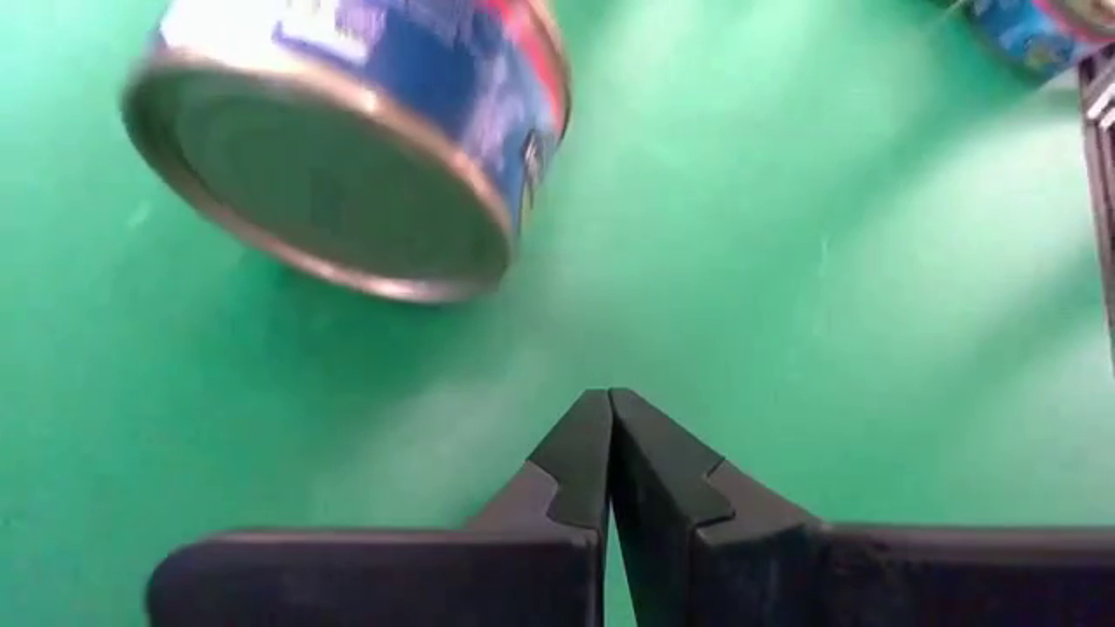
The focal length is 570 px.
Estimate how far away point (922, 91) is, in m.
0.311
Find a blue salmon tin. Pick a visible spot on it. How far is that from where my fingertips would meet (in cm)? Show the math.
Where the fingertips would meet: at (614, 418), depth ≈ 11.0 cm
Blue salmon tin: at (351, 122), depth ≈ 9.0 cm
Ahead = object depth − fingertip depth = 9.0 − 11.0 = -2.0 cm
Right of the fingertips ≈ -4.4 cm
Down from the fingertips ≈ -5.0 cm
Distance = √(ahead² + right² + down²) = √((-2.0)² + (-4.4)² + (-5.0)²) = 7.0 cm
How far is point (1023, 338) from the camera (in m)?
0.251
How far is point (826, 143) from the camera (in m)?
0.258
